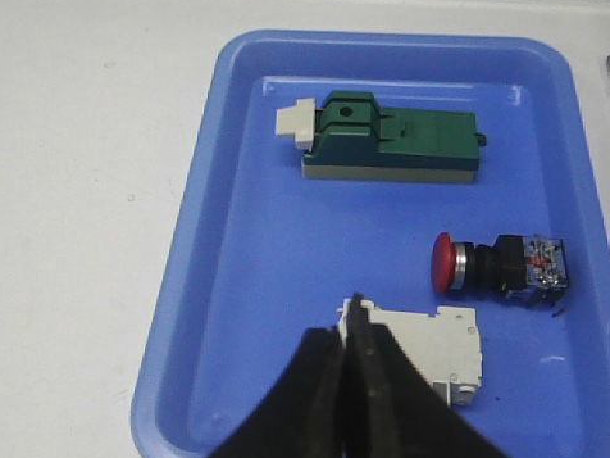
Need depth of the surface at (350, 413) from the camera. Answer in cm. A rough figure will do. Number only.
11

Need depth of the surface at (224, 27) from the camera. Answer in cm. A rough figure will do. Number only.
53

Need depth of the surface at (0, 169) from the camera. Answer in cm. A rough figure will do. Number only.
46

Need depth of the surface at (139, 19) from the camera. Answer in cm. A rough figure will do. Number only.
54

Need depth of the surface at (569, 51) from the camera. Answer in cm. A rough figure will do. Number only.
50

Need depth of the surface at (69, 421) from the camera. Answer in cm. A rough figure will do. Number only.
36

